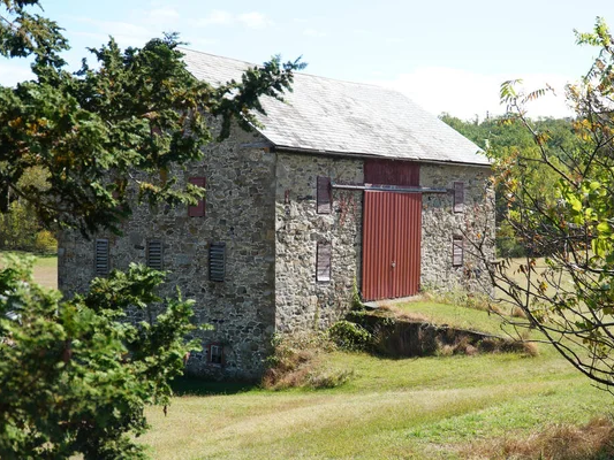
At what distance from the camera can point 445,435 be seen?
10356mm

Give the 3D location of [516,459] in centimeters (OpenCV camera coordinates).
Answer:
(246, 270, 878)

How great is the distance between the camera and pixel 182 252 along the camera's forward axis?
1988cm

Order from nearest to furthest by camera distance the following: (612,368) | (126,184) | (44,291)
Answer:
(44,291) < (612,368) < (126,184)

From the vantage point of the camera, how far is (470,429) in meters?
10.4

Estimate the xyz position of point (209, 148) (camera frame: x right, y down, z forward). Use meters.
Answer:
(-2.50, -2.08, 19.29)

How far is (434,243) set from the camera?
2251cm

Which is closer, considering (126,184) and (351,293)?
(126,184)

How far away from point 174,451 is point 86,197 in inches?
229

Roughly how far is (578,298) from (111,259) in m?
16.9

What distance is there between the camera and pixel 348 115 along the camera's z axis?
22.5m

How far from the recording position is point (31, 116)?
6.71 m

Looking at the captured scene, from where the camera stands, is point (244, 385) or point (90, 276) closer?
point (244, 385)

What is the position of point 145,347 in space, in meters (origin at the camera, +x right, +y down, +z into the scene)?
(-1.51, 1.11, 7.08)

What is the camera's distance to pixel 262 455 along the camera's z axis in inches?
426

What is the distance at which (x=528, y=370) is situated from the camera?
1613 centimetres

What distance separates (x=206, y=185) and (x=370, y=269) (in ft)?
16.2

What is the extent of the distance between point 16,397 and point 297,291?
1372 cm

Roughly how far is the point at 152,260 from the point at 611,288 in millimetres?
16130

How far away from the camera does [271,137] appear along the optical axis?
18035mm

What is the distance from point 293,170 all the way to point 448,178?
650 cm

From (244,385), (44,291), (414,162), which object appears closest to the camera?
(44,291)

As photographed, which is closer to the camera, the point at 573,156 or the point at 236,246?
the point at 573,156
